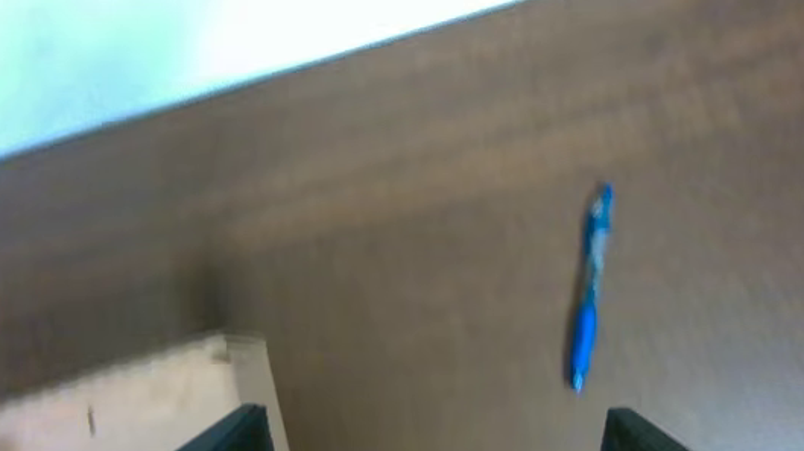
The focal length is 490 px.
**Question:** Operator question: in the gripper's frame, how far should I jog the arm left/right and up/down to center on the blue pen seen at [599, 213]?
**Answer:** Right: 11.2 centimeters, down: 5.1 centimeters.

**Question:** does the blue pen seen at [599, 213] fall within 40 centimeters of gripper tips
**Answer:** Yes.

